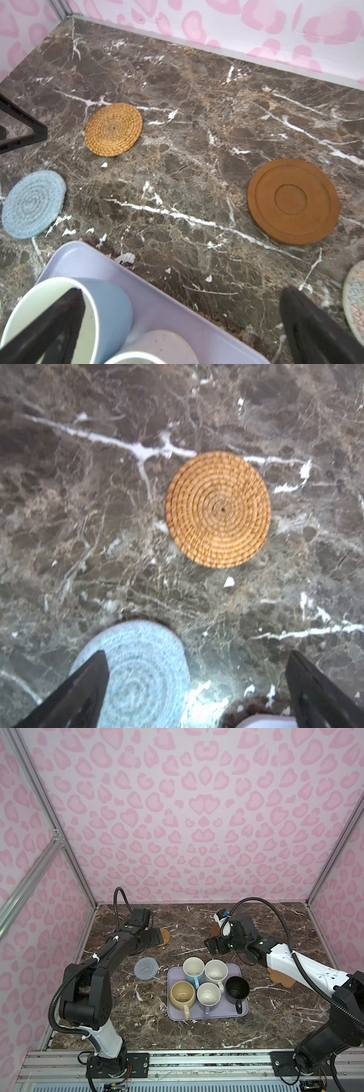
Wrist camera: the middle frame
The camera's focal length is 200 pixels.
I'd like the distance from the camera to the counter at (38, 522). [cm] The camera is 18.2 cm from the counter at (38, 522).
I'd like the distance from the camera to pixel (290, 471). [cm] The camera is 21.1 cm from pixel (290, 471).
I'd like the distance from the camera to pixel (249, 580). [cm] The camera is 20.2 cm from pixel (249, 580).
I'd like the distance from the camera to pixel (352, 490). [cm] The camera is 21.9 cm from pixel (352, 490).
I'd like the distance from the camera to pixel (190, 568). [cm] The camera is 19.6 cm from pixel (190, 568).
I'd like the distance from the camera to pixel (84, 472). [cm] The camera is 18.8 cm from pixel (84, 472).
